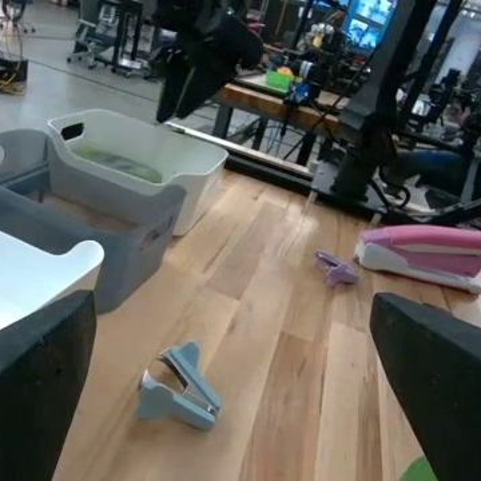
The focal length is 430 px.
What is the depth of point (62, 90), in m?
4.562
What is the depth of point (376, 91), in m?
0.649
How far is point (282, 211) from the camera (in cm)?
65.9
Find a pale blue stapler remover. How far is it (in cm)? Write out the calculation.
Position in the image: (191, 405)
Opposite edges: (175, 417), (190, 342)
Size in the image = sqrt((190 - 175)**2 + (417 - 342)**2) = 76 px
Physical size ~ 5.0 cm
Depth = focal length * physical size / size in the image = 430 * 5.0 / 76 = 28.3 cm
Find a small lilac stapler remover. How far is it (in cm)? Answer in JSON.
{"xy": [337, 269], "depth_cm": 49.0}
